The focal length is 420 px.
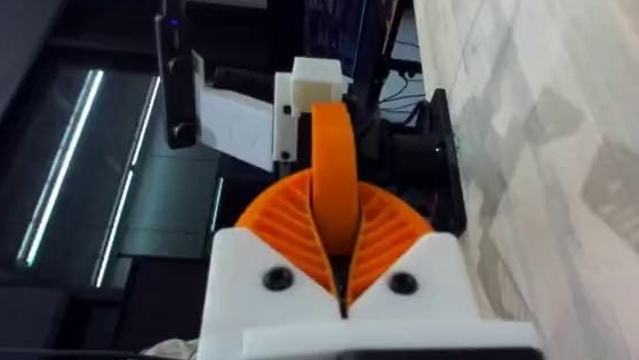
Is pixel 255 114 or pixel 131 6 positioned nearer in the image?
pixel 255 114

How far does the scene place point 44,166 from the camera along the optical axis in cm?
284.6

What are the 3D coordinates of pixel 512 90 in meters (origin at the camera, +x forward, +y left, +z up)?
(0.339, -0.162, 0.075)

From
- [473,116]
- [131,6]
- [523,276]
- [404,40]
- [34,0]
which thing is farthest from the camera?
[131,6]

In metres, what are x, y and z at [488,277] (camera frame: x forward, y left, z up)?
(0.360, -0.148, -0.085)

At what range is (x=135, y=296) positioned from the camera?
1724 mm

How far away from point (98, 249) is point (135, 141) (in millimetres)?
864

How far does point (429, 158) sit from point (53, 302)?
2255mm

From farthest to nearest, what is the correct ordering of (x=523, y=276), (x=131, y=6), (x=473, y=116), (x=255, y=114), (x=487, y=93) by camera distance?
(x=131, y=6) → (x=473, y=116) → (x=487, y=93) → (x=255, y=114) → (x=523, y=276)

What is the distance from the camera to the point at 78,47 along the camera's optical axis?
3.063m

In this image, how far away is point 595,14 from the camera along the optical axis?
0.241 metres

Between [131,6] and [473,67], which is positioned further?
[131,6]

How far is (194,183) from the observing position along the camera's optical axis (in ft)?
11.184

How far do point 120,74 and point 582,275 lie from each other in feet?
11.975

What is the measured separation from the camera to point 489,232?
1.192ft

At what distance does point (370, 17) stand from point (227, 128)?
830mm

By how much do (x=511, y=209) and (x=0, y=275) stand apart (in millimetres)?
3007

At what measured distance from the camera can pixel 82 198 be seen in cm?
299.5

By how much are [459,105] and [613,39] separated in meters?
0.238

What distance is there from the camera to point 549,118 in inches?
11.06

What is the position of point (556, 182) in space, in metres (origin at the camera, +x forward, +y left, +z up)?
(0.269, -0.157, -0.002)

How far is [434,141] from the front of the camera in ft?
1.564

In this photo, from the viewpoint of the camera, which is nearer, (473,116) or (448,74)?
(473,116)
